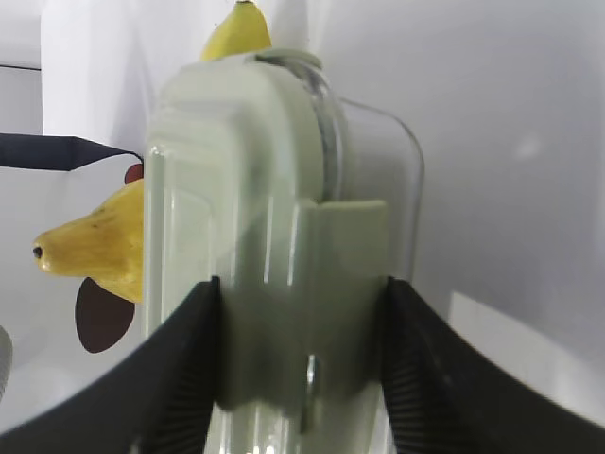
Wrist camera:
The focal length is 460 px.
Operator: how far is the spot at 438,335 from the spot at 166,23 in real life
In centimeters, please.
Robot: 30.5 centimeters
Operator: Depth order question: does the spot at 344,80 come after the spot at 166,23 going away from the camera?
Robot: No
Operator: Could you figure out which of the spot at 2,312 and the spot at 223,271 is farther away?
Robot: The spot at 2,312
Operator: I'd like the distance from the camera to the spot at 494,305. In centimeters, please.
Robot: 12.5 centimeters
